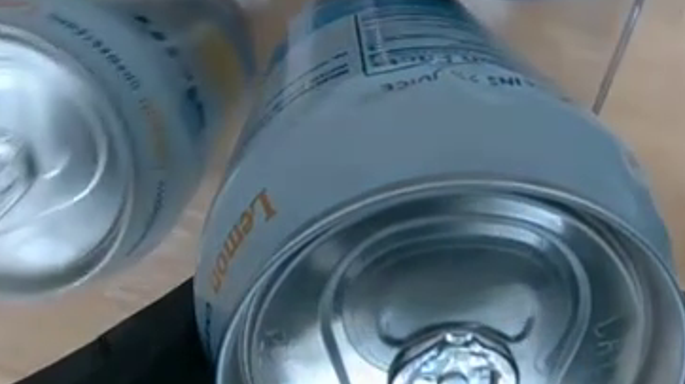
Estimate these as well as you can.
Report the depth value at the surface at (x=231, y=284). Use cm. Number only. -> 7.5
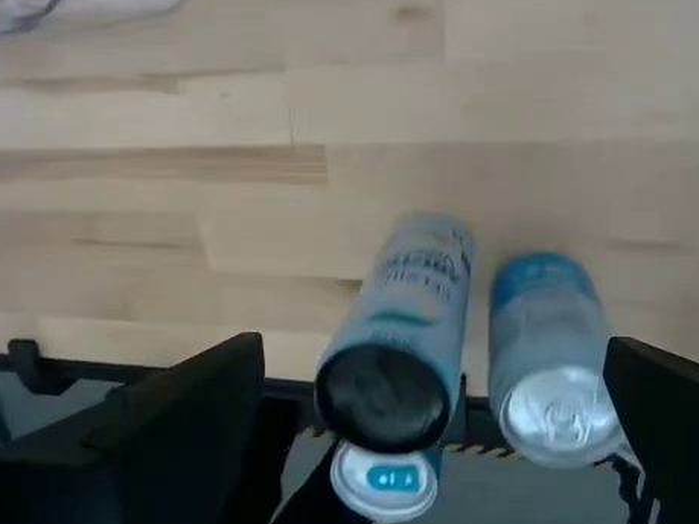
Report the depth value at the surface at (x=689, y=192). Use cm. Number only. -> 27.4
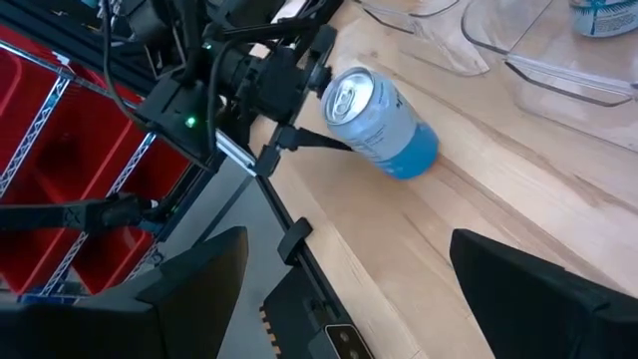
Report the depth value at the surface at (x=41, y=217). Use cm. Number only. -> 53.2
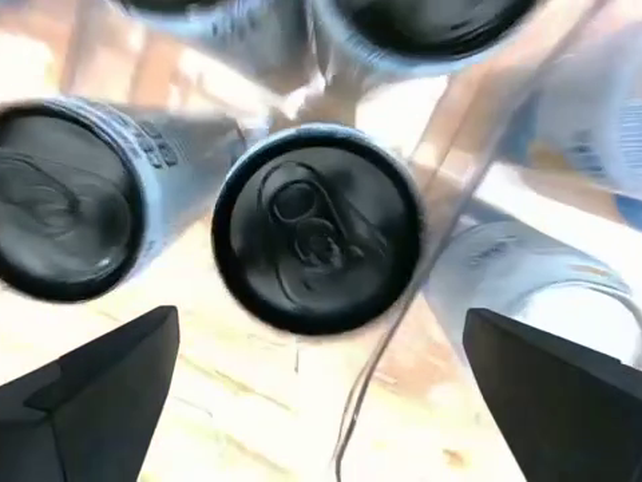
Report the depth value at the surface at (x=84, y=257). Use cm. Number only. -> 10.6
